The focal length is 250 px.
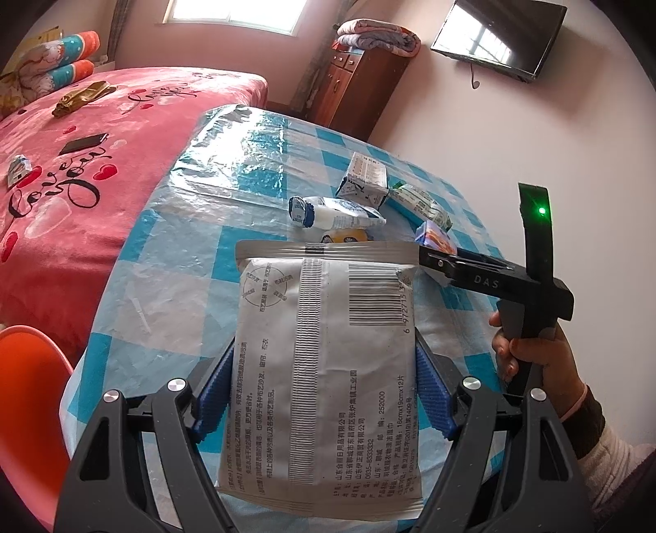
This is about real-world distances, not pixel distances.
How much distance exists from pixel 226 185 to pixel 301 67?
2.592 meters

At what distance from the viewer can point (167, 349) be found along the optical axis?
119 millimetres

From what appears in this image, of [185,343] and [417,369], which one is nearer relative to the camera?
[417,369]

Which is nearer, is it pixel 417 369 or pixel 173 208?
pixel 417 369

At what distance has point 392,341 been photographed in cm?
10.0

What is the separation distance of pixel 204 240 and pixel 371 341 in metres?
0.147

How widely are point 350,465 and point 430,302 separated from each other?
197 mm

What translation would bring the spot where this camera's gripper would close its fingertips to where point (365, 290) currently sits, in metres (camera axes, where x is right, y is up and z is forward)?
(0.018, 0.025, -0.021)

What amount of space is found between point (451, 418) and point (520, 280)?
15.2cm

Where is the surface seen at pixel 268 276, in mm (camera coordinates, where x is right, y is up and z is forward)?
(-25, -4, 113)

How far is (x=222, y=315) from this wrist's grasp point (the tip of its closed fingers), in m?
0.067

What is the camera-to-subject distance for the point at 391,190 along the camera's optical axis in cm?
35.1

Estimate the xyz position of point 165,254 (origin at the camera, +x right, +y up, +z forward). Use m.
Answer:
(-0.115, 0.010, 0.155)

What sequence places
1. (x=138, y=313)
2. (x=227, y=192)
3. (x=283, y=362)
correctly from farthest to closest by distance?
(x=227, y=192) > (x=138, y=313) > (x=283, y=362)

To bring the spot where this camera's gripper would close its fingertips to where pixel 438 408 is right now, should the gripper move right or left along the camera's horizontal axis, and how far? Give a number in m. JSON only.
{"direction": "right", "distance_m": 0.040}

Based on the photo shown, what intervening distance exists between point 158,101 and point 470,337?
993 mm

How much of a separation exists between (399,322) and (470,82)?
1239mm

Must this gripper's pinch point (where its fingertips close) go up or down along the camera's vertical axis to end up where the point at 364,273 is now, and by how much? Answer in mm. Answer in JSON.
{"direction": "up", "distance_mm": 32}

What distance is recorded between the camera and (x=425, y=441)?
0.460 feet

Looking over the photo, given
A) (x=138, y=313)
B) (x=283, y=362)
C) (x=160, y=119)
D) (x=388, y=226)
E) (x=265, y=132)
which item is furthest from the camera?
(x=160, y=119)

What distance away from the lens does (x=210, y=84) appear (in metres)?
0.809

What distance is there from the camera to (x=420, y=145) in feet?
3.636

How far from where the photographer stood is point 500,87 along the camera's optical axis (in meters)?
0.607

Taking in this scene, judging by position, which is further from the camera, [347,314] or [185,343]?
[185,343]

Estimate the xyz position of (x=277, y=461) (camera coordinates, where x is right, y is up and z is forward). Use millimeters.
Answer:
(-18, -74, 75)

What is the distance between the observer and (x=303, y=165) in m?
0.317

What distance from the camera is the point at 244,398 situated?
0.282 feet
